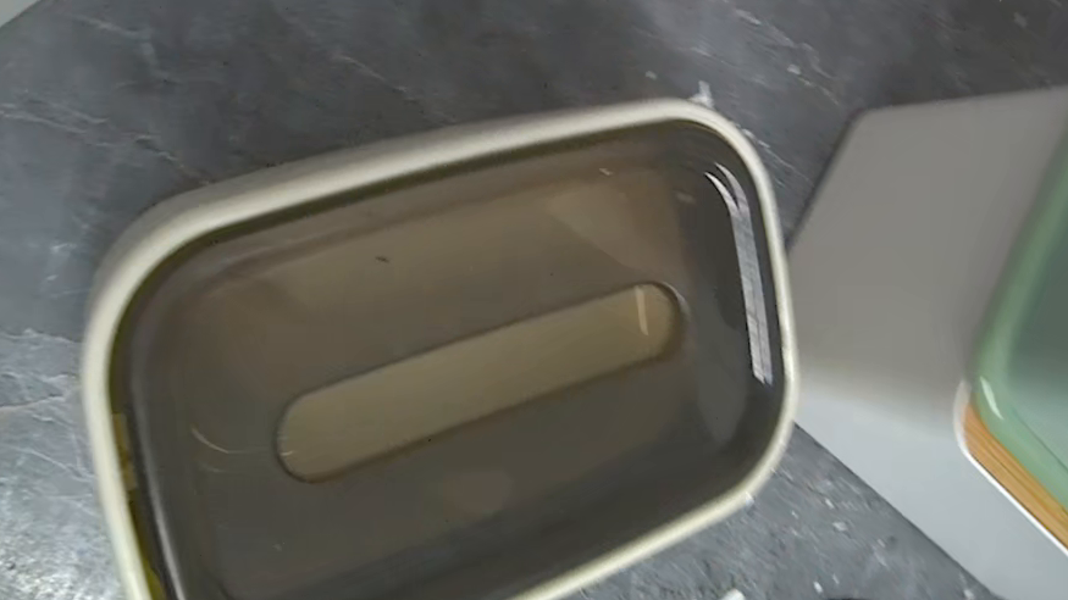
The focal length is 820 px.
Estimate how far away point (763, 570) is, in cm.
33.6
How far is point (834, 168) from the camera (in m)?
0.343
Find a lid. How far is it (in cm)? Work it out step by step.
Pixel: (436, 381)
Endpoints: (130, 502), (774, 271)
Size in the image = sqrt((774 - 130)**2 + (502 - 271)**2) = 684 px
True size ~ 18.9 cm
Distance from the camera = focal length * true size / size in the image = 820 * 18.9 / 684 = 22.7 cm
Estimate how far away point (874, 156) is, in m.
0.329
